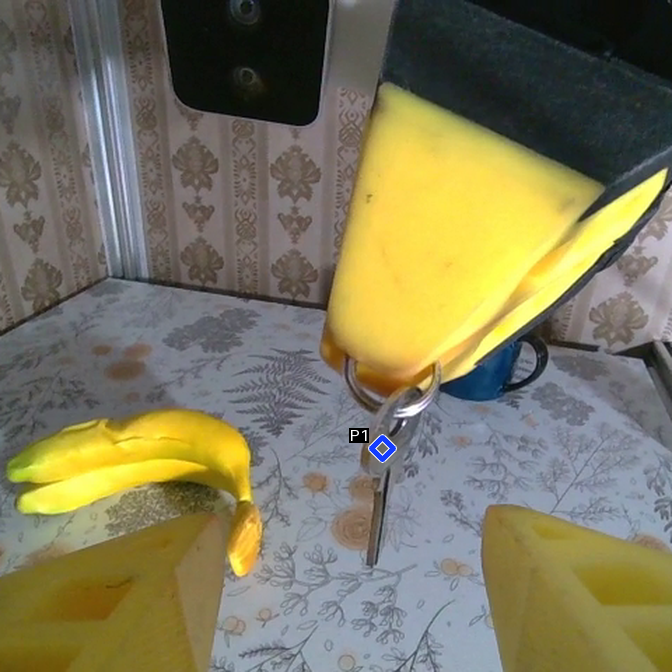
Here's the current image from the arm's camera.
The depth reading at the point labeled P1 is 3.3 inches.
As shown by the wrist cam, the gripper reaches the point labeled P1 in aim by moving up.
